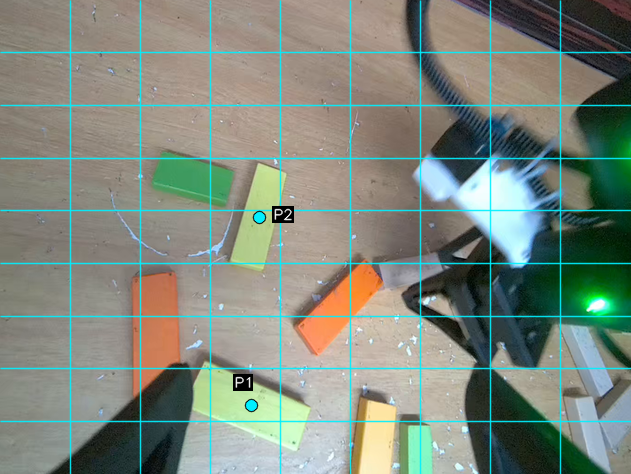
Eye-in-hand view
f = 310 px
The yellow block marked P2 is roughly 3.0 cm across.
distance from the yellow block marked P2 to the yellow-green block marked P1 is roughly 13.5 cm
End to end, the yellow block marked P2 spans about 9.0 cm.
